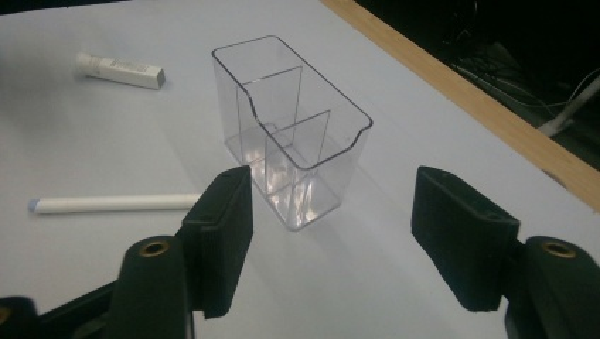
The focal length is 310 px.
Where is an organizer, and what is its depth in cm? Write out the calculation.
Location: (292, 130)
Opposite edges: (232, 44), (345, 194)
Span in the image = √((345 − 232)² + (194 − 44)²) = 188 px
Actual span ≈ 15.5 cm
Distance from the camera = focal length × actual span ÷ span in the image = 310 × 15.5 ÷ 188 = 25.6 cm
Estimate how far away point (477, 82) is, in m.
1.67
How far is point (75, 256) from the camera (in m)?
0.23
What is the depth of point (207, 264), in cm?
6.8
